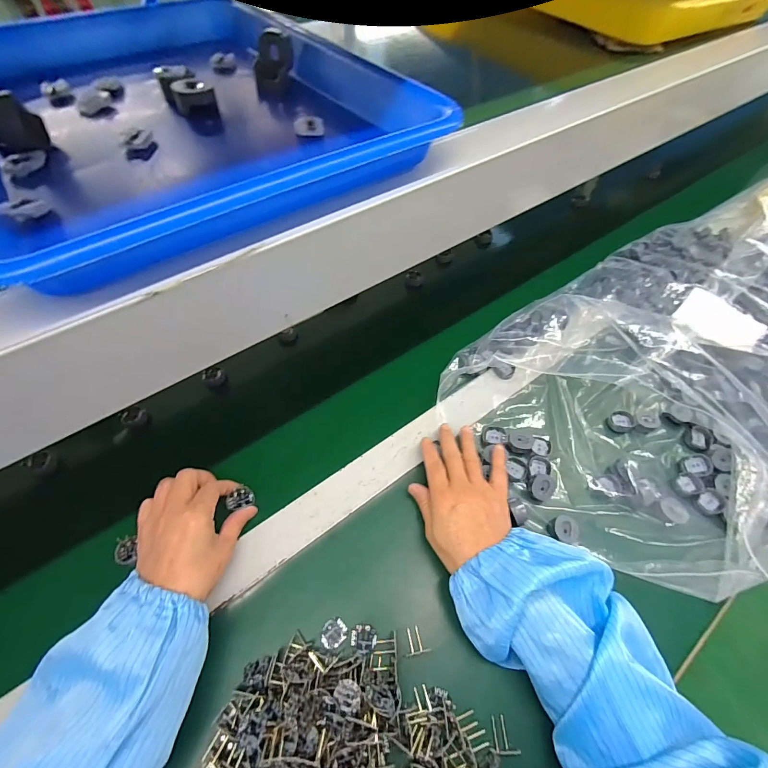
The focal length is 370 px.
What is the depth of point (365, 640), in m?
0.349
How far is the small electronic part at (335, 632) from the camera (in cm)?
35.4
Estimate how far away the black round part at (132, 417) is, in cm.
47.4
